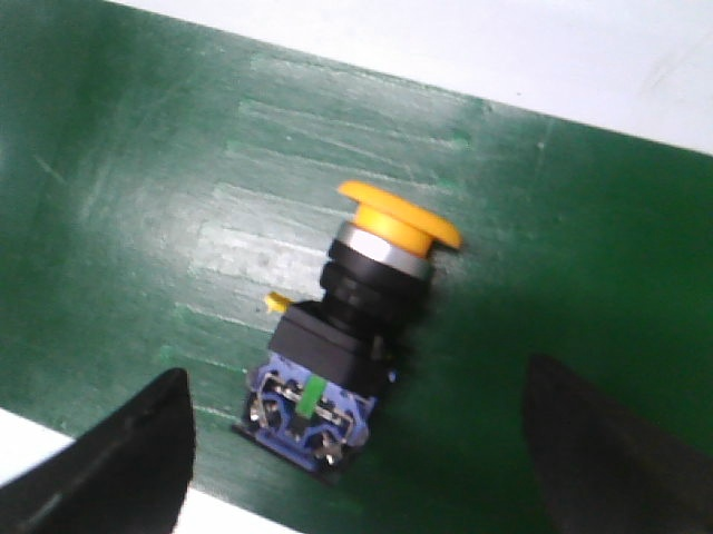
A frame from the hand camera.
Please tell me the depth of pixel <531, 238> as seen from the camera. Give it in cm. Maybe 17.2 cm.
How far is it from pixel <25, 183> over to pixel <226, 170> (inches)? ~3.0 in
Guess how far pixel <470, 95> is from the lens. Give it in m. The depth is 0.181 m.
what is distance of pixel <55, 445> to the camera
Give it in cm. Approximately 18.9 cm.
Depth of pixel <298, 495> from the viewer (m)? Close to 0.176 m.
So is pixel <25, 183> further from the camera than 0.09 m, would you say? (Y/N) Y.
